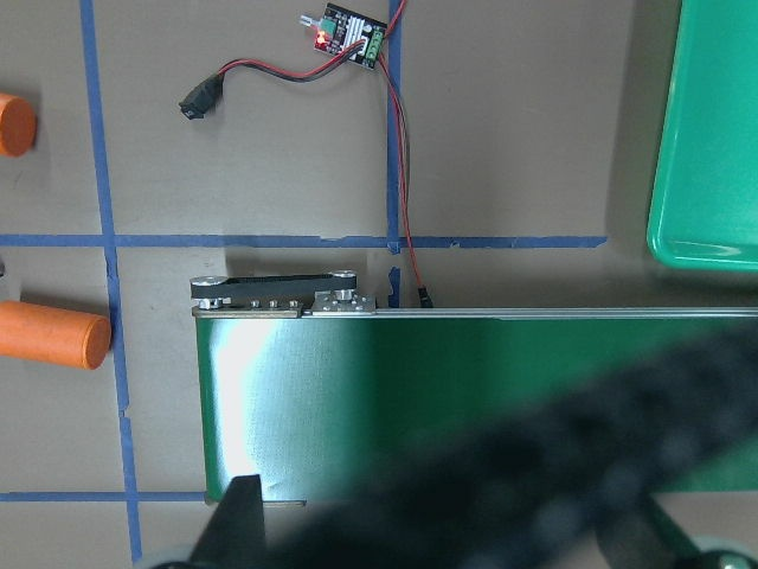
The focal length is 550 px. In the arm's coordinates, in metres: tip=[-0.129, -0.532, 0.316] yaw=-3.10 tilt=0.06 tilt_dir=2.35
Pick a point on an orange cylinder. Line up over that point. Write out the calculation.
Orange cylinder: pixel (38, 332)
Spot straight below the gripper: (386, 307)
Gap right in the picture ≈ -0.276 m
Gap up in the picture ≈ -0.017 m
Picture right, in the arm's axes = (cos(yaw), sin(yaw)) = (cos(-3.10), sin(-3.10)) = (-0.999, -0.042)
Picture up, in the arm's axes = (-sin(yaw), cos(yaw)) = (0.042, -0.999)
Move = gap right × picture right + gap up × picture up = -0.276 × (-0.999, -0.042) + (-0.017) × (0.042, -0.999) = (0.275, 0.029) m
Goal = tip + move = (-0.129, -0.532) + (0.275, 0.029) = (0.146, -0.503) m
Distance to move = √(0.275² + 0.029²) = 0.277 m
Lined up to begin with (within 0.02 m)? 0.277 ≥ 0.02, so no
